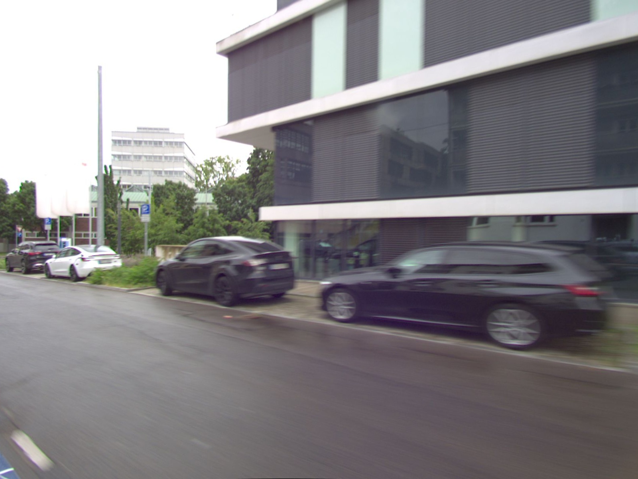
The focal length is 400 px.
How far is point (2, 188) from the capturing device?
191 ft

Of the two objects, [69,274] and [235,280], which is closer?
[235,280]

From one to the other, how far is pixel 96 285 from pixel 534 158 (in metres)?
13.9

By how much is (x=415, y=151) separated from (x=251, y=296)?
650cm

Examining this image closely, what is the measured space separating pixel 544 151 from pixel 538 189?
2.90 ft

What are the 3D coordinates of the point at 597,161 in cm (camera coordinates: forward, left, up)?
(936, -618, 170)

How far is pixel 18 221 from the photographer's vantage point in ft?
197

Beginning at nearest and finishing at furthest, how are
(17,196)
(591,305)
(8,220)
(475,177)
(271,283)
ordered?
(591,305)
(271,283)
(475,177)
(17,196)
(8,220)

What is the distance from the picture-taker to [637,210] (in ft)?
29.8

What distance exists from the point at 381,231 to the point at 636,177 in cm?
611

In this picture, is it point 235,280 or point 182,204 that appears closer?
point 235,280

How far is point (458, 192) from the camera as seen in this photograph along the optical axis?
1131 cm

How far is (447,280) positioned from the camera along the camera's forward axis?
20.4ft

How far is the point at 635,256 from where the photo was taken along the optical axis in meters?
8.97

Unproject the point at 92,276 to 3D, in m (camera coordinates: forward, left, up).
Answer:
(14.03, 8.33, -1.31)

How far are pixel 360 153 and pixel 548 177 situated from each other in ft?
17.6

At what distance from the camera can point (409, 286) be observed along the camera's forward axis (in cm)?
653

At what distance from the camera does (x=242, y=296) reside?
29.3 ft

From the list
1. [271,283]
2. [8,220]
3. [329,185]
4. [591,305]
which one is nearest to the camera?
[591,305]

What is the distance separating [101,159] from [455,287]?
744 inches

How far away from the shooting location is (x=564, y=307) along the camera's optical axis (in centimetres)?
543

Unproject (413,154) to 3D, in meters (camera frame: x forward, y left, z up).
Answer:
(12.02, -2.77, 2.44)
